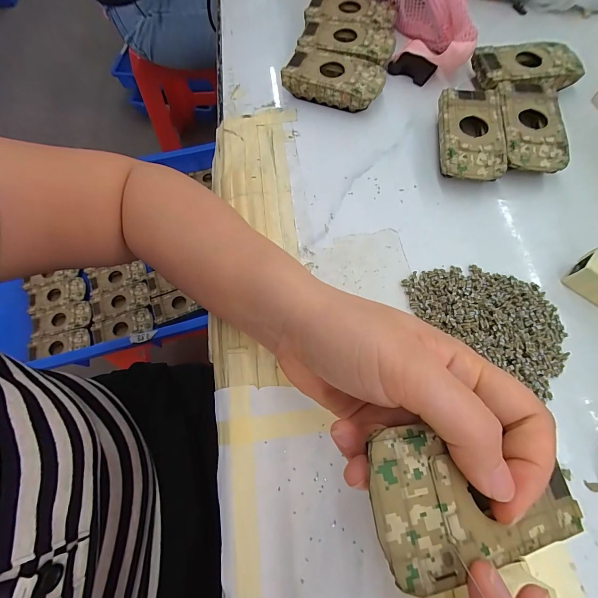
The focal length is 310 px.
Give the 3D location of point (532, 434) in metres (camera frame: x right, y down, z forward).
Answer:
(0.092, 0.053, 0.123)

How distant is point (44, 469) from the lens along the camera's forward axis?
178mm

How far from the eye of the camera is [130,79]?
4.272ft

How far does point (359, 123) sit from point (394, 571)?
33.8 centimetres

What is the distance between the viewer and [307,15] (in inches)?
13.49

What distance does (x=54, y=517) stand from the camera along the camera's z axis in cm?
17.8

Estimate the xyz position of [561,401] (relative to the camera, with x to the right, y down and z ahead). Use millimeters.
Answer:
(177, 69, 211)

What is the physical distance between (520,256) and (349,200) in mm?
147

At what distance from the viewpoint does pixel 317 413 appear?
0.212 meters

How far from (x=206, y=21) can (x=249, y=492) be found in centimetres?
89.5

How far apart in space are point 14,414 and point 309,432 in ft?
0.554

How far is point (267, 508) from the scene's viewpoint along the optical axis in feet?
0.636

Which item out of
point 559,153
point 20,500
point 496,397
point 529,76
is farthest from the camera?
point 529,76

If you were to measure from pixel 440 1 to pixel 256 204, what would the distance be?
282 millimetres

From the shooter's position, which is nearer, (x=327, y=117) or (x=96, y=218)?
(x=96, y=218)

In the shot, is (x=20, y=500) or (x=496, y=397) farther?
(x=20, y=500)

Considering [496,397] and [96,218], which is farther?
[96,218]

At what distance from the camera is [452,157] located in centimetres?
26.3

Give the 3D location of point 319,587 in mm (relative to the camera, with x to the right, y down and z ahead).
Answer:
(11, 165, 179)

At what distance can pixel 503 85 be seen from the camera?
289 millimetres

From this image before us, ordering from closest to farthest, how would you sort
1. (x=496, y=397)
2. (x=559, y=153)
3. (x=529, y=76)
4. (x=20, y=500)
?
(x=496, y=397) → (x=20, y=500) → (x=559, y=153) → (x=529, y=76)

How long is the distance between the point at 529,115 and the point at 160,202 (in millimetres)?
323

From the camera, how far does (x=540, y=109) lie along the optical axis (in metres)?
0.279
